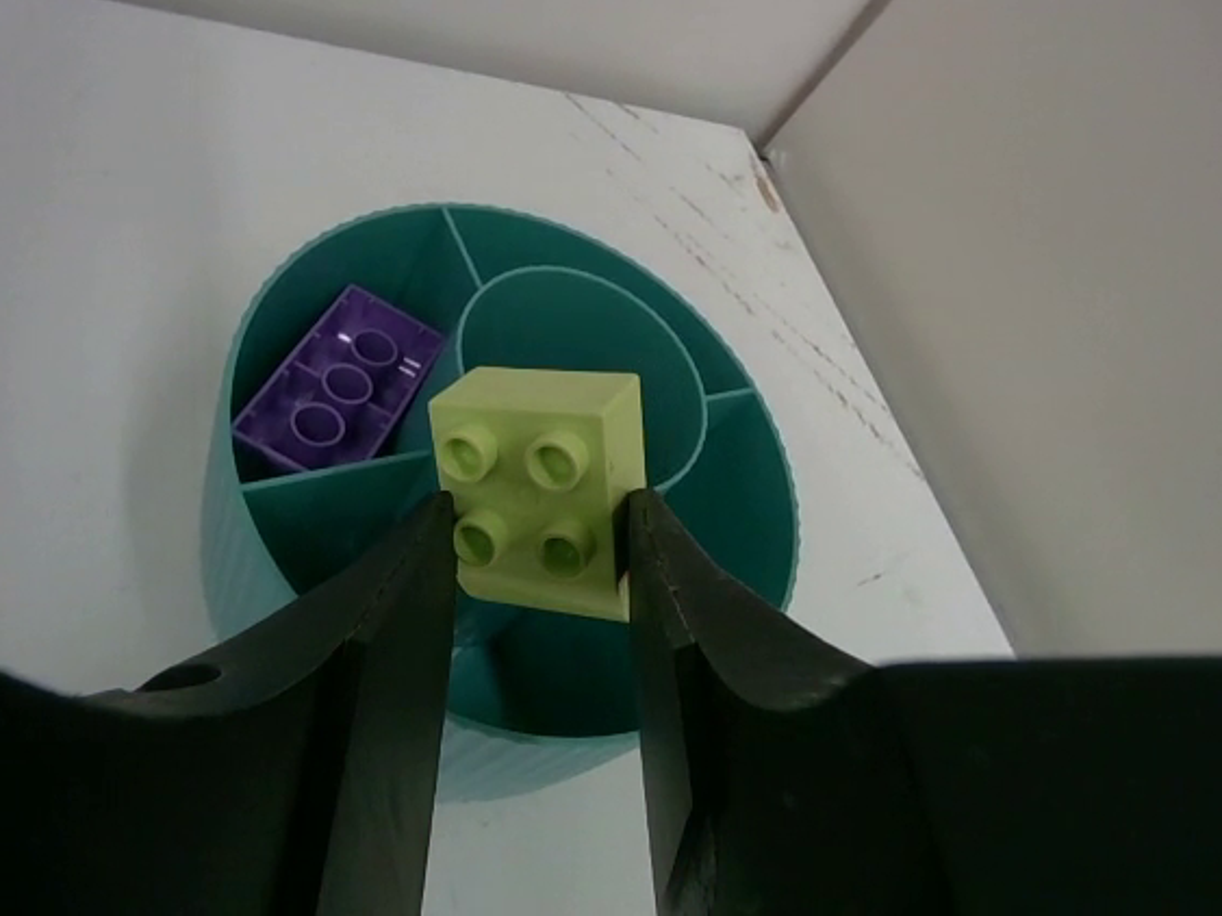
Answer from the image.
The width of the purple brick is 3.3 centimetres.
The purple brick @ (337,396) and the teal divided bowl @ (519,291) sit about 5.4 centimetres from each other.
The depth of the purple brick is 21.6 centimetres.
